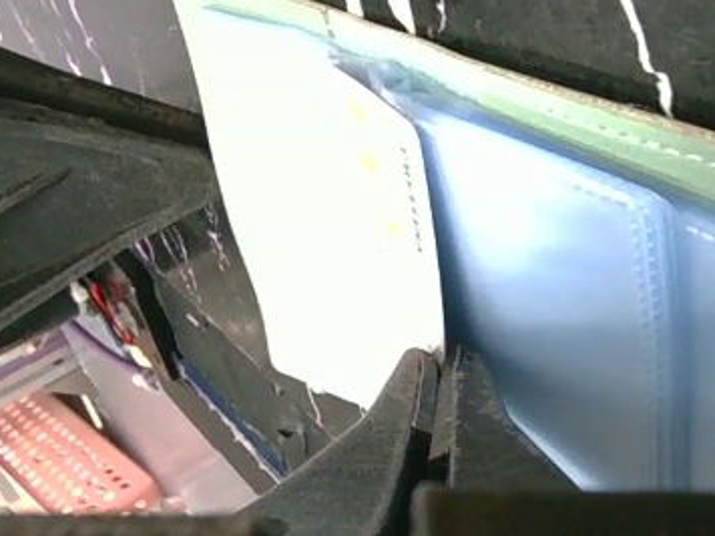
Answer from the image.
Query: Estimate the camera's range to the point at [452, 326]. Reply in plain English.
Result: Close to 0.149 m.
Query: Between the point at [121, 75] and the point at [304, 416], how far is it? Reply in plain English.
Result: Straight line: 0.126 m.
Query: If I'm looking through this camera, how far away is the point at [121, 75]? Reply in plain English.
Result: Close to 0.282 m.
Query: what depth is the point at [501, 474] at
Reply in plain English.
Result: 0.086 m from the camera.
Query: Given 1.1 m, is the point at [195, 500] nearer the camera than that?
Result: yep
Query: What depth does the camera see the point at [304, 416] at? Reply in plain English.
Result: I'd say 0.307 m.
